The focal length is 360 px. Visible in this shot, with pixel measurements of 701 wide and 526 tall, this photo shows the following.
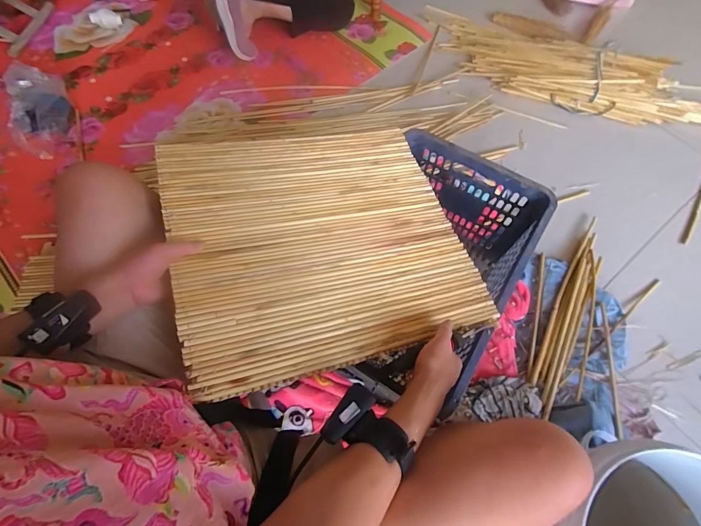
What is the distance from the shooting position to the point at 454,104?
4.067ft

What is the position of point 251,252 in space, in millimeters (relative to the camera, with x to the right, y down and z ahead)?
(-150, -16, 546)

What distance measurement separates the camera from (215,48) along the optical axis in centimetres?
130.8

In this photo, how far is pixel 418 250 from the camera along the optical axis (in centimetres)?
61.9

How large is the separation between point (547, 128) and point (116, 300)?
1293 millimetres

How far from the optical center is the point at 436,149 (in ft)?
2.606

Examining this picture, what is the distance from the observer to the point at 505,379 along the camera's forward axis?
2.586ft

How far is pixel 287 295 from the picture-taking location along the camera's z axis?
51.9 cm

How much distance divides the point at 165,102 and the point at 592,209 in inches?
54.38

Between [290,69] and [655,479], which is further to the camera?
[290,69]

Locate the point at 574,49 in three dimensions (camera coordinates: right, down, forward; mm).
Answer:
(781, -746, 1261)

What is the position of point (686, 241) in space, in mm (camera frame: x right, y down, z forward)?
(946, -61, 1019)

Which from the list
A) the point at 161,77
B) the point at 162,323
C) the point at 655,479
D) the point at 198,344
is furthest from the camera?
the point at 161,77

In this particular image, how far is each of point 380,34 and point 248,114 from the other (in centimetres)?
62.0

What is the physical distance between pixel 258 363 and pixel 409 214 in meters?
0.367

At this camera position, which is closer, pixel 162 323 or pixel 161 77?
pixel 162 323

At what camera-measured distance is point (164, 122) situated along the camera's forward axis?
3.800 feet

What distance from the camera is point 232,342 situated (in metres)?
0.464

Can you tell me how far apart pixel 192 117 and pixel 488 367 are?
1.143 m

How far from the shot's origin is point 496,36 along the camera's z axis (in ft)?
4.421

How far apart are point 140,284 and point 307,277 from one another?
8.80 inches

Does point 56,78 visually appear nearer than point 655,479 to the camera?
No

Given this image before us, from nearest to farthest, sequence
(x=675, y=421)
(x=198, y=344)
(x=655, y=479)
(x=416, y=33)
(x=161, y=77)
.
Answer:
1. (x=198, y=344)
2. (x=655, y=479)
3. (x=675, y=421)
4. (x=161, y=77)
5. (x=416, y=33)
